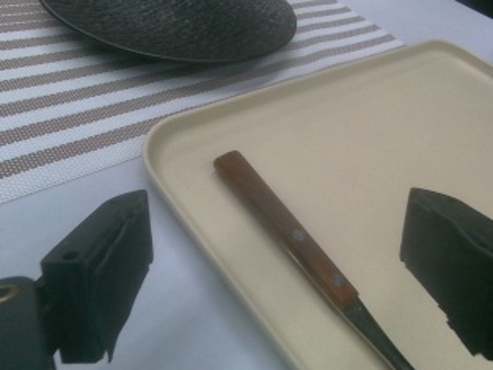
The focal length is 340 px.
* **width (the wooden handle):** 13 millimeters
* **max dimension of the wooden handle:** 98 millimeters
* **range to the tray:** 277 millimeters
